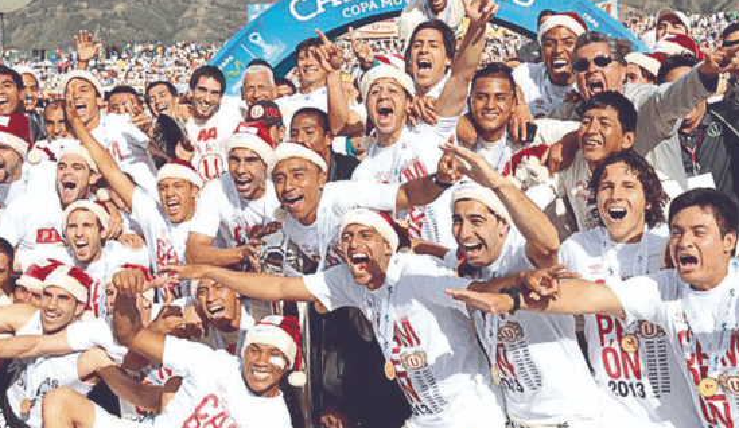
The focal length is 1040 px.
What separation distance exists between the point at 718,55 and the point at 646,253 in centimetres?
105

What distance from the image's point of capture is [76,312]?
19.9 feet

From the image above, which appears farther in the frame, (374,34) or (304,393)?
(374,34)

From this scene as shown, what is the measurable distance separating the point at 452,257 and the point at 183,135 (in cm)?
306

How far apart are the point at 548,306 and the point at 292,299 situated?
1543 mm

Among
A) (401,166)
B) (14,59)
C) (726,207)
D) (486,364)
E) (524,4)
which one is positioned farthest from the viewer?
(14,59)

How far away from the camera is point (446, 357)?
4.73 m

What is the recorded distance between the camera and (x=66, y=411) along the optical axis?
18.7 ft

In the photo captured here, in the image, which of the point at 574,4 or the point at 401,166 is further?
the point at 574,4

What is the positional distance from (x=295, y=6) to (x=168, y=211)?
17.9 ft

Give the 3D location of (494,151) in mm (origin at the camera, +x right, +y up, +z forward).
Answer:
(628, 314, 5208)

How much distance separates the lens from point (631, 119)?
4.77 meters

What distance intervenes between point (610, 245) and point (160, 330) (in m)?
2.74

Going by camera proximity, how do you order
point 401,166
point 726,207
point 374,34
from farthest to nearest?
point 374,34 → point 401,166 → point 726,207

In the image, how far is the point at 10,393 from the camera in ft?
20.2

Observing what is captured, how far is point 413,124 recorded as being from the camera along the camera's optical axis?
5.75m

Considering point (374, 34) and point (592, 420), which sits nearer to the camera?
point (592, 420)

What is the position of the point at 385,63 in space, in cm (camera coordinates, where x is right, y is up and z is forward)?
(10, 91, 628)

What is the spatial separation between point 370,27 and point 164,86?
1383cm

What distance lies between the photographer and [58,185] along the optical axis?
278 inches

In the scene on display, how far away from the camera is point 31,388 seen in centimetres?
604

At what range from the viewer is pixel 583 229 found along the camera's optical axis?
16.1 ft

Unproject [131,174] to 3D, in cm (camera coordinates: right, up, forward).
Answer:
(-177, 29, 775)
